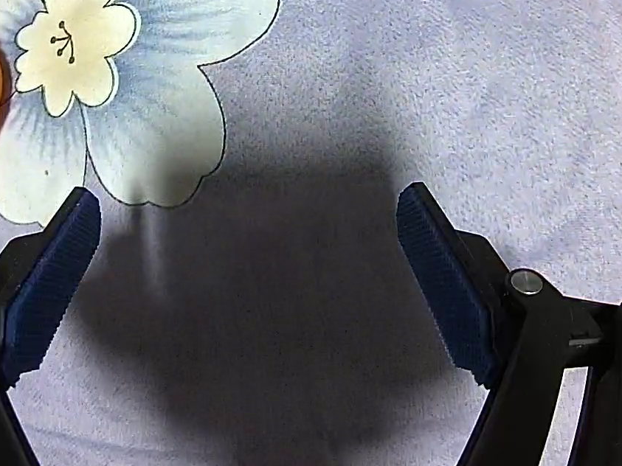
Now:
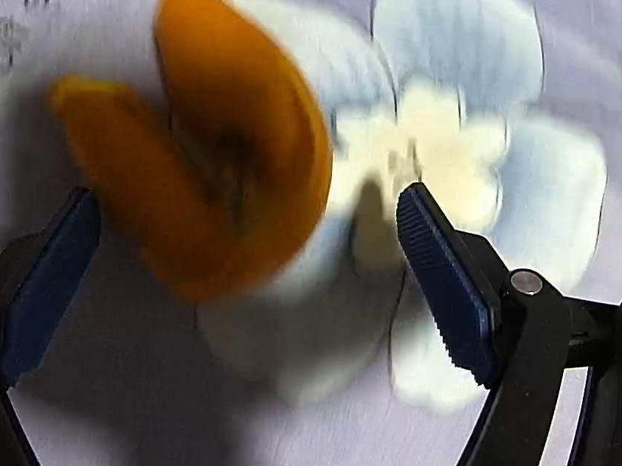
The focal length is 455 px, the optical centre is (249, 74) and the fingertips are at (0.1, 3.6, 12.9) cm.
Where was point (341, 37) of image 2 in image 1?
out of view
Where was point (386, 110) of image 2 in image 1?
[41, 12]
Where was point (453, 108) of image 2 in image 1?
out of view
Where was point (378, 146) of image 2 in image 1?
[43, 36]
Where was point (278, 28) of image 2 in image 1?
out of view
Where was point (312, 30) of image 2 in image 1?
out of view
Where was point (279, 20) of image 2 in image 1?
out of view
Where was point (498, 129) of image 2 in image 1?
out of view
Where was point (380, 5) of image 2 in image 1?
out of view
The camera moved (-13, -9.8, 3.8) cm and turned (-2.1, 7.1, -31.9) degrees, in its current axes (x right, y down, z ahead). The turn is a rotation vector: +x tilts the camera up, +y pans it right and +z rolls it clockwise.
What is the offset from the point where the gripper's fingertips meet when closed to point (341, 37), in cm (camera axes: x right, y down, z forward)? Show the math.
Match in image 1: out of view, so can't triangulate
Depth by eye ≈ 14.5 cm
Right of the camera = (x - centre x) × depth / focal length = (341 - 249) × 14.5 / 455 = 2.9 cm
Down from the camera = (y - centre y) × depth / focal length = (37 - 74) × 14.5 / 455 = -1.2 cm
Offset = (right, down, depth) - fingertips = (2.9, -1.2, 14.5) - (0.1, 3.6, 12.9) = (2.8, -4.8, 1.6) cm
Between the fingers? no
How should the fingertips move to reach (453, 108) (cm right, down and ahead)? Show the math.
Match in image 1: out of view, so can't triangulate
Depth by eye ≈ 14.1 cm
Right of the camera ≈ 6.8 cm
Down from the camera ≈ 1.1 cm
Offset = (right, down, depth) - fingertips = (6.8, 1.1, 14.1) - (0.1, 3.6, 12.9) = (6.7, -2.5, 1.2) cm
Between the fingers? no
